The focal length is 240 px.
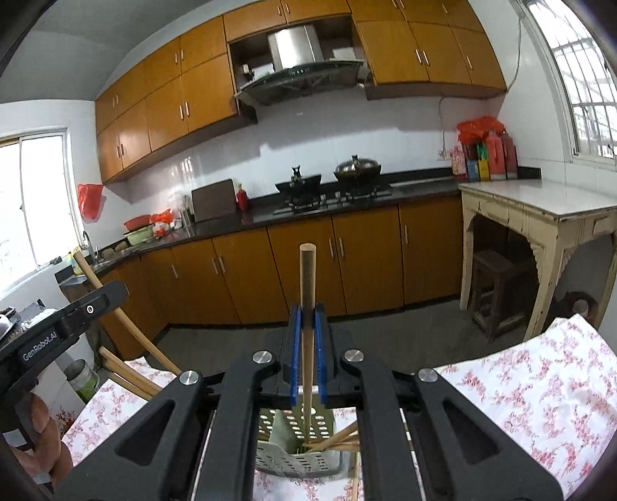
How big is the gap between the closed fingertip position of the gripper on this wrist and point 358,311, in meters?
1.47

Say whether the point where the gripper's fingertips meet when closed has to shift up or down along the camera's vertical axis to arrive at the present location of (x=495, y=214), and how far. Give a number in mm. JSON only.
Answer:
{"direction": "up", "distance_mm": 195}

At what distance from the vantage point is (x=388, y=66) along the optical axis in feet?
3.66

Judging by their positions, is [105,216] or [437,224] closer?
[437,224]

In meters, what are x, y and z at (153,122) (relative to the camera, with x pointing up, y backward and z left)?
(1.020, -1.394, 1.231)

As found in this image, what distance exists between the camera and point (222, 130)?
162.3cm

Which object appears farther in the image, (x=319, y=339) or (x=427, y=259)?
(x=427, y=259)

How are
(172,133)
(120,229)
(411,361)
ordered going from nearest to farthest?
(411,361) < (172,133) < (120,229)

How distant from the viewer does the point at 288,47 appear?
46.65 inches

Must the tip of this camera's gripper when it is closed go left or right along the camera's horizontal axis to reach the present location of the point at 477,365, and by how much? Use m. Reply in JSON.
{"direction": "right", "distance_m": 0.307}

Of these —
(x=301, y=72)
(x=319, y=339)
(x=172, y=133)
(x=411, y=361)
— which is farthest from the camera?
(x=172, y=133)

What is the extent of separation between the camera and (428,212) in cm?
122.0

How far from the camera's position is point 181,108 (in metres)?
1.34

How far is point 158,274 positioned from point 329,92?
1.94 meters

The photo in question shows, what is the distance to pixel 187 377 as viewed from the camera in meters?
0.06

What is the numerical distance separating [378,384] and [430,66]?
1790mm

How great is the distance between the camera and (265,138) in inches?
68.04

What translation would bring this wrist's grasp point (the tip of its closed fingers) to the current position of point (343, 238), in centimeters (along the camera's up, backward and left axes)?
(10.5, -120.8, -19.5)

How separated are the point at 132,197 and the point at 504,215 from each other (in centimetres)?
307.1

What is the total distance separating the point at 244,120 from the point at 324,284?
1299mm

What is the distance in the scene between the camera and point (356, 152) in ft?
5.51

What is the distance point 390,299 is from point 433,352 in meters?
0.47

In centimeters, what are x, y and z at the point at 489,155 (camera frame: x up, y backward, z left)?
(68.5, -125.1, -131.0)

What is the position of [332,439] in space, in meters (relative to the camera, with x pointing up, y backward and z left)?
(-0.163, -0.156, -0.021)

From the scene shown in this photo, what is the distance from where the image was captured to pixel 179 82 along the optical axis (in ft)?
4.16

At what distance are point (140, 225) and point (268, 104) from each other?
1.57 metres
